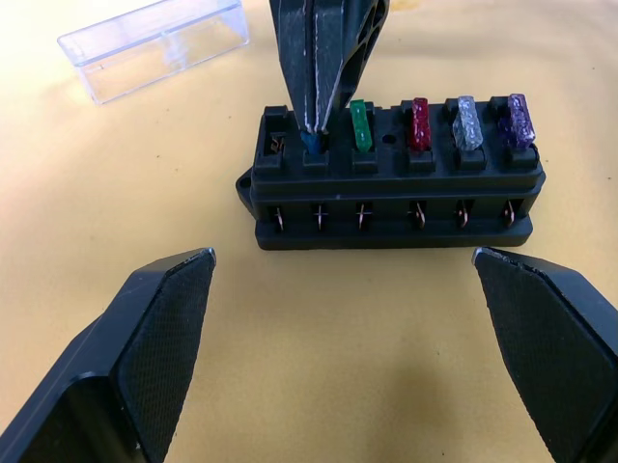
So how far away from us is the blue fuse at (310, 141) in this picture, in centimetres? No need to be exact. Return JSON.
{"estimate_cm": 12}
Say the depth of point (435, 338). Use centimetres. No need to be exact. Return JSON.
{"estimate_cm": 11}
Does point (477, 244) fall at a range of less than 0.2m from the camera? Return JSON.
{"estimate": true}
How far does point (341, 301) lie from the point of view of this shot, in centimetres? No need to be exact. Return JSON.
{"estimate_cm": 12}
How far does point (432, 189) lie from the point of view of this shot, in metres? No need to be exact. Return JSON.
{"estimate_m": 0.12}
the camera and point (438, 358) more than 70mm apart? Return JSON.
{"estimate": true}
